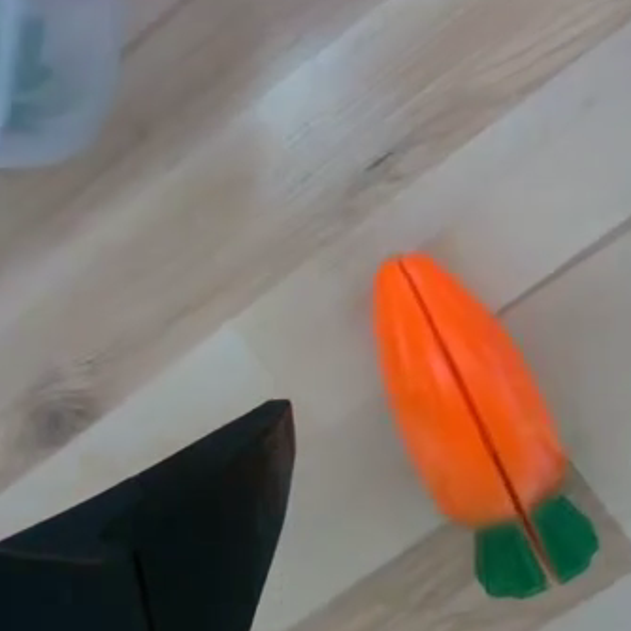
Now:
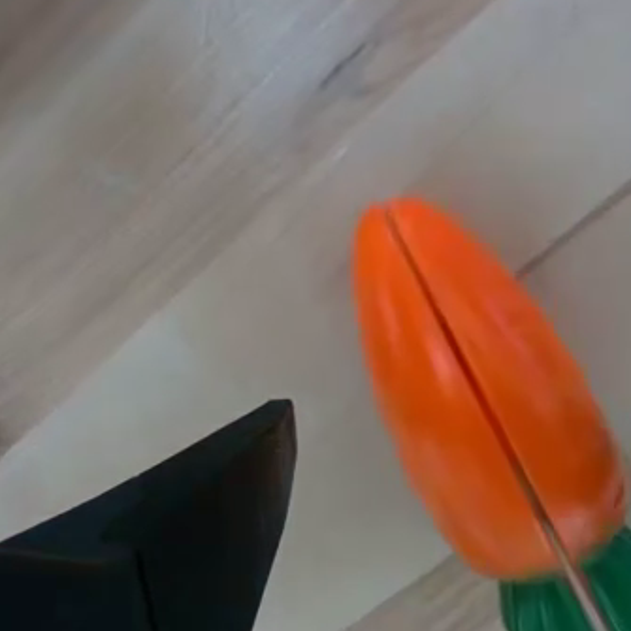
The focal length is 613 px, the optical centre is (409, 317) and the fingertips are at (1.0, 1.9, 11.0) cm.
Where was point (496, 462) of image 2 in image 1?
[476, 444]
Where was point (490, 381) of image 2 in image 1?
[475, 389]
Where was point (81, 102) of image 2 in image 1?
[193, 170]
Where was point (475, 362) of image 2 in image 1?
[465, 376]
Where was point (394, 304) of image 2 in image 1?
[405, 329]
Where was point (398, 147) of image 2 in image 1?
[416, 219]
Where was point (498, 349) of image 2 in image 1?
[481, 367]
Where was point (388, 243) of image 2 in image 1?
[402, 285]
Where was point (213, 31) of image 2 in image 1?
[294, 130]
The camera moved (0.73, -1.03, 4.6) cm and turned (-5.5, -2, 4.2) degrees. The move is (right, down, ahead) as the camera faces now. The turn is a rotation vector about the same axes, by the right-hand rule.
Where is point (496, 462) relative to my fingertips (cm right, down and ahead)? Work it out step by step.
Match in image 1: (476, 444)
Lens distortion: small
Without the rotation = (476, 444) rotated by (5.5, 2, -4.2) degrees = (504, 378)
Parallax in y = 378 - 462 = -84 px
Pixels from centre = 378 - 317 = 61 px
Depth = (focal length · move down - pixels from centre · move ahead) / parallax = (613 · (-1.03) - 61 · 4.6) / (-84) = (-631.39 - 280.6) / (-84) = -911.99 / (-84) = 10.9 cm
Right of the camera = (x - centre x) · depth / focal length = (496 - 409) · 10.9 / 613 = 1.5 cm
Down from the camera = (y - centre y) · depth / focal length = (462 - 317) · 10.9 / 613 = 2.6 cm
From the fingertips = (right, down, depth) - fingertips = (1.5, 2.6, 10.9) - (1.0, 1.9, 11.0) = (0.5, 0.7, -0.1) cm
Between the fingers? yes
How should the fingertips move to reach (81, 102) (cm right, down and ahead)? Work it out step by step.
Match in image 1: (193, 170)
Lens distortion: small
Without the rotation = (193, 170) rotated by (5.5, 2, -4.2) degrees = (199, 124)
Parallax in x = 199 - 81 = 118 px
Pixels from centre = 199 - 409 = -210 px
Depth = (focal length · move right - pixels from centre · move ahead) / parallax = (613 · 0.73 - (-210) · 4.6) / 118 = (447.49 - (-966)) / 118 = 1413.49 / 118 = 12.0 cm
Right of the camera = (x - centre x) · depth / focal length = (81 - 409) · 12.0 / 613 = -6.4 cm
Down from the camera = (y - centre y) · depth / focal length = (102 - 317) · 12.0 / 613 = -4.2 cm
From the fingertips = (right, down, depth) - fingertips = (-6.4, -4.2, 12.0) - (1.0, 1.9, 11.0) = (-7.4, -6.1, 1.0) cm
Between the fingers? no
